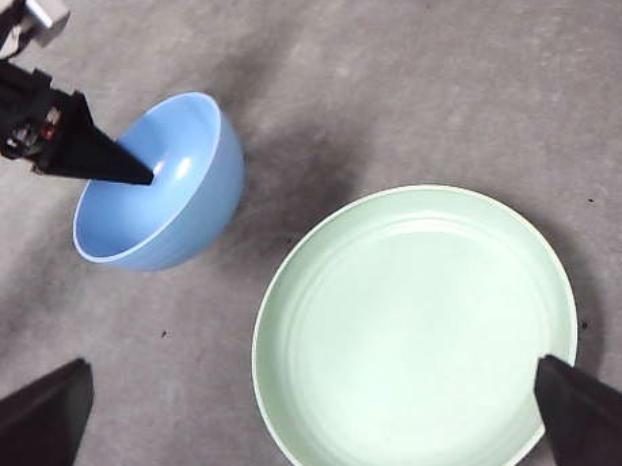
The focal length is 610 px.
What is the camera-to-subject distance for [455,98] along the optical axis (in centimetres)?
46.0

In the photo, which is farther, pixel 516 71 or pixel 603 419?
pixel 516 71

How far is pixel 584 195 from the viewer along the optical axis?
0.38 meters

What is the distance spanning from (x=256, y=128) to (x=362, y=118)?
10.2 cm

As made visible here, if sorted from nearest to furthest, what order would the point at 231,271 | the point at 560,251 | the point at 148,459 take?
1. the point at 560,251
2. the point at 148,459
3. the point at 231,271

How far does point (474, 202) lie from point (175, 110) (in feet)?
0.74

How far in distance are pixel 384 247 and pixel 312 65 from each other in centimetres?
21.6

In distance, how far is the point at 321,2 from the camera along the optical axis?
23.15 inches

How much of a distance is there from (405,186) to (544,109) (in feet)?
0.35

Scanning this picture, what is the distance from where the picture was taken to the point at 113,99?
2.171ft

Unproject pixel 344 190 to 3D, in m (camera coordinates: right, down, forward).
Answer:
(0.026, -0.033, 0.464)

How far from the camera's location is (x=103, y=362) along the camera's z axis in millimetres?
484

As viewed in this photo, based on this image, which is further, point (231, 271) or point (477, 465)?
point (231, 271)

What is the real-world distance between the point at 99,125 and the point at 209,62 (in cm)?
13.8

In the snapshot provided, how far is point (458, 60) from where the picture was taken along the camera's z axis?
0.48m

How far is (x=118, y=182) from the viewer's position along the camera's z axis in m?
0.45

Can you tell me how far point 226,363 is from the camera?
0.43 metres

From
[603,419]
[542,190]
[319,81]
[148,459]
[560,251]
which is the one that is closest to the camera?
[603,419]

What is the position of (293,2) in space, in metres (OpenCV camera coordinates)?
(-0.017, -0.230, 0.608)

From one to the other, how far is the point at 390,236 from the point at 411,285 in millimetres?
39

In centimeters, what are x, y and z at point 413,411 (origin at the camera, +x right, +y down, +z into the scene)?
(6.0, 10.4, 35.6)

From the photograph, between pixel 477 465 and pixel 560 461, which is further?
pixel 477 465

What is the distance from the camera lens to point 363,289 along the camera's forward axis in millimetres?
406
